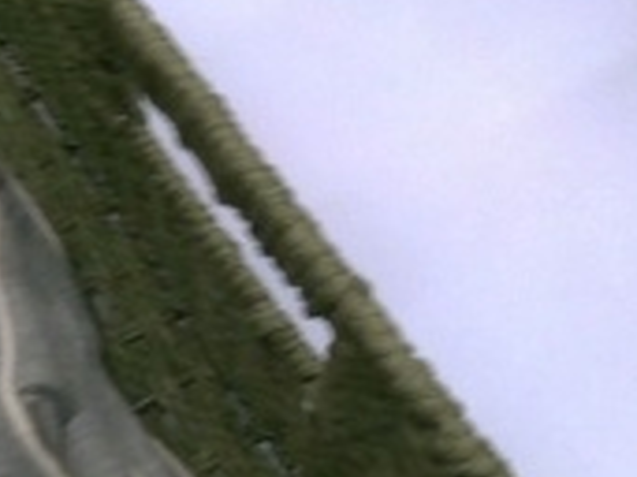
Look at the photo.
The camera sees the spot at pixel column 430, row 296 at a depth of 262 mm.
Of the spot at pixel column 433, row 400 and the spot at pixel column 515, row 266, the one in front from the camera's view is the spot at pixel column 433, row 400.
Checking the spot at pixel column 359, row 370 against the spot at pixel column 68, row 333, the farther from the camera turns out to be the spot at pixel column 68, row 333.
